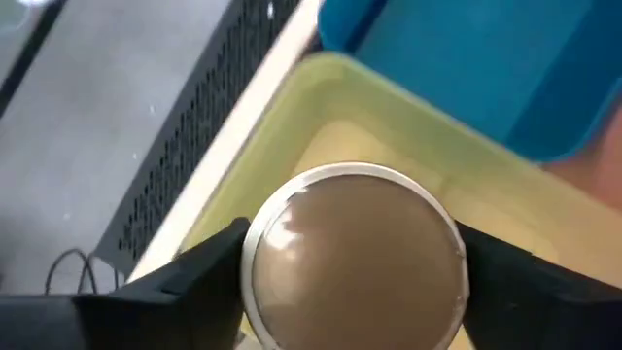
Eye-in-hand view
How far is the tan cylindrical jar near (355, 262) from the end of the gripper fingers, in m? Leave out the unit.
0.022

